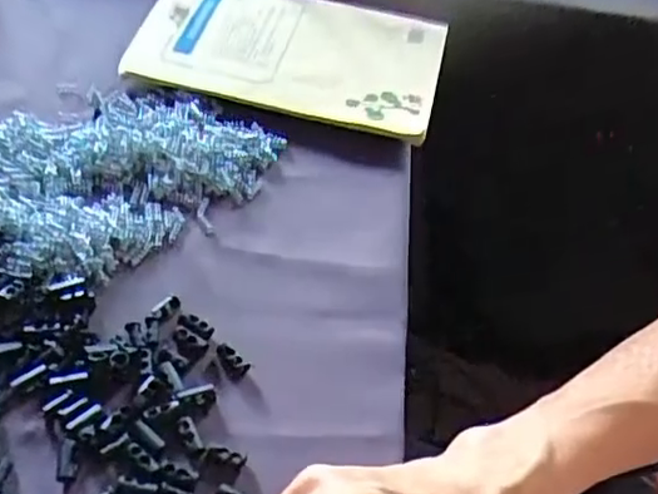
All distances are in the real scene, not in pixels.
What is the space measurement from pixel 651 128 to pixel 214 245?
42.6 cm

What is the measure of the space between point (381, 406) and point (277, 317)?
2.86 inches

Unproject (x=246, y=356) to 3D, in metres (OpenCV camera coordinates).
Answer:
(-0.042, 0.056, 0.375)

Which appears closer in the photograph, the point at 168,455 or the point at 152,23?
the point at 168,455

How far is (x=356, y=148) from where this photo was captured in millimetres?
495

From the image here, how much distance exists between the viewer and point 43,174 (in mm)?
431

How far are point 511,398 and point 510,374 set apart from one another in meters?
0.037

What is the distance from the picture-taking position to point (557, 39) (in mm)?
609

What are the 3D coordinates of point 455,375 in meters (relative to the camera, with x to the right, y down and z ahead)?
(0.141, 0.145, 0.833)

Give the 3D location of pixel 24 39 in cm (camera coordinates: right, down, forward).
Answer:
(-21.8, -14.8, 53.1)

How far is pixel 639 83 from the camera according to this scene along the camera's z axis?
0.631 m

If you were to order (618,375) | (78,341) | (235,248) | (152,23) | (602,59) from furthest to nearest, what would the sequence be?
1. (602,59)
2. (152,23)
3. (235,248)
4. (78,341)
5. (618,375)

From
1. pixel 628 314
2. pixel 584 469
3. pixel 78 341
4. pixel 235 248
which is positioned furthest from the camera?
pixel 628 314

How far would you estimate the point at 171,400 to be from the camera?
1.151ft

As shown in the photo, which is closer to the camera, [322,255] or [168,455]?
[168,455]

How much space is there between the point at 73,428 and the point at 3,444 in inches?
1.26

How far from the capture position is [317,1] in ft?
1.917

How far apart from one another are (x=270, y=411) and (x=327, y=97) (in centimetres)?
23.5

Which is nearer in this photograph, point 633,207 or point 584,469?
point 584,469

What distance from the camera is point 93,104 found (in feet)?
1.583

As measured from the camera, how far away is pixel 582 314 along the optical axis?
0.791 m

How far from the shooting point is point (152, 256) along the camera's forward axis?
1.355 ft

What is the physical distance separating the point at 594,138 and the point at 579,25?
10.0 cm
